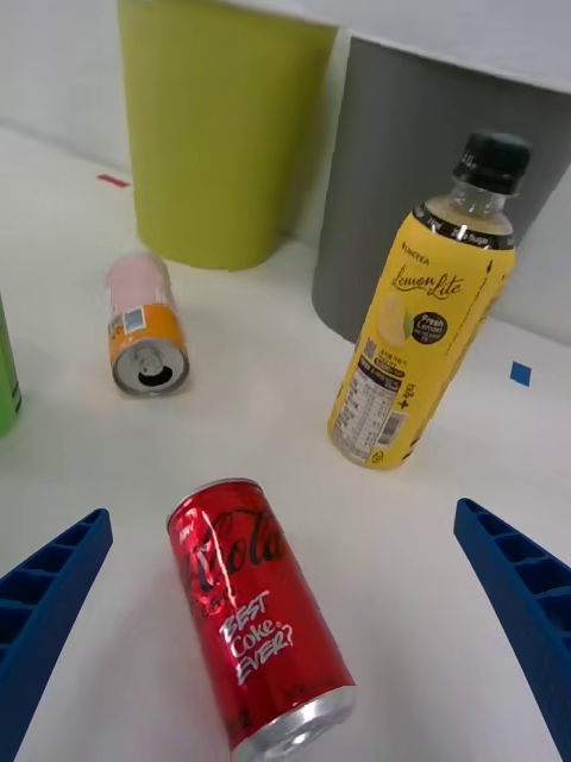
- How do the red can seen at 258,610 and the light green bin seen at 213,124 compare, which is closer to the camera?
= red can
- will need to grip the yellow-orange bottle seen at 421,325, how wide is it
I need it in millimeters.
= 59
- how long is the yellow-orange bottle seen at 421,325
I need it in millimeters.
= 206
- Which is further into the scene, the gray bin seen at 416,179 or the yellow-orange bottle seen at 421,325?
= gray bin
